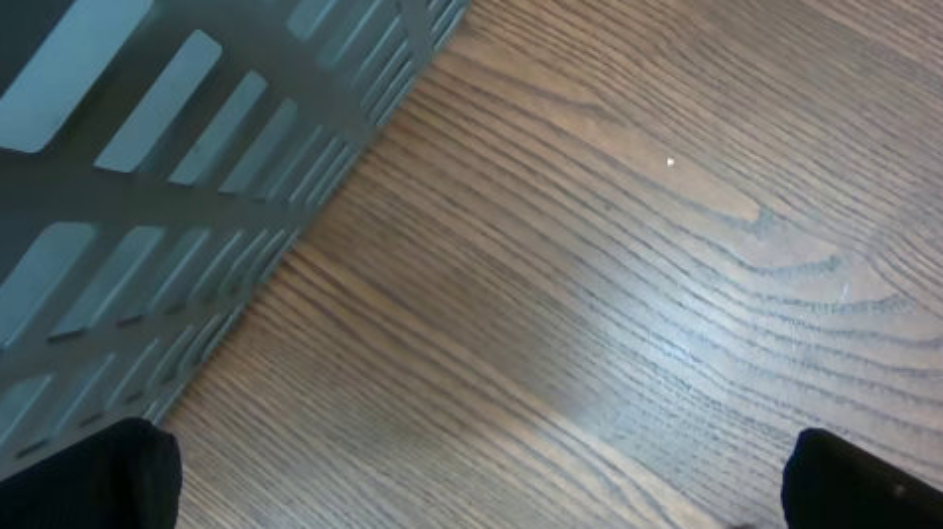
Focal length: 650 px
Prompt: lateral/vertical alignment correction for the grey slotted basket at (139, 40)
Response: 2.0 inches to the left, 2.2 inches up

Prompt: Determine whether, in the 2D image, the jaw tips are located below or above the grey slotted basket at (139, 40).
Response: below

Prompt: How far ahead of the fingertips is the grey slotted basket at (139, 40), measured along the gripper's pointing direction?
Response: 1.3 inches

